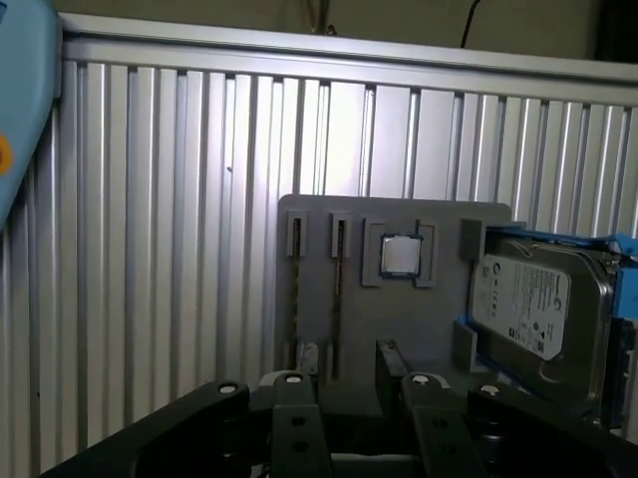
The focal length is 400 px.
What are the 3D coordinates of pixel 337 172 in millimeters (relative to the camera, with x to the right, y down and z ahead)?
(15, -61, 341)

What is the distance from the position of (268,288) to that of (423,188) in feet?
0.532

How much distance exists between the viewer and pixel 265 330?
35.1cm

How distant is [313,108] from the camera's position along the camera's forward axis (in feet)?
1.098

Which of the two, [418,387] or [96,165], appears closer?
[418,387]

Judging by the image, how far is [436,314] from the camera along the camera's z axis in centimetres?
35.2

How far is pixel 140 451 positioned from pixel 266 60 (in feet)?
1.035

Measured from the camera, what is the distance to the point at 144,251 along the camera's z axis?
1.104ft

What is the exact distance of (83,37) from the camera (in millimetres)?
314

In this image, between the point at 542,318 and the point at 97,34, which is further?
the point at 97,34

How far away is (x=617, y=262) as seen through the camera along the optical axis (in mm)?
203

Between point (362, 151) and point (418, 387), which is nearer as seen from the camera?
point (418, 387)

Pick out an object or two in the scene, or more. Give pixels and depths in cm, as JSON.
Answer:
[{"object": "square processor chip", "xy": [401, 255], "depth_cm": 33.3}, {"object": "grey holder tray", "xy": [439, 330], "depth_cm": 35.4}, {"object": "ribbed aluminium table", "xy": [151, 250], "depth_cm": 33.7}, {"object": "silver hard drive", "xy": [528, 310], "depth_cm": 26.7}]

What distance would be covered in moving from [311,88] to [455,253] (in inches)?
7.46

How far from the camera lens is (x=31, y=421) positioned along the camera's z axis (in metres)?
0.345

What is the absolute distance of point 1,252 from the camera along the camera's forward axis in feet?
1.078

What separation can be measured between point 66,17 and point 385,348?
0.352 m

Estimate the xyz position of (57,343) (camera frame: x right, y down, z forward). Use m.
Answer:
(-0.229, 0.087, 0.341)
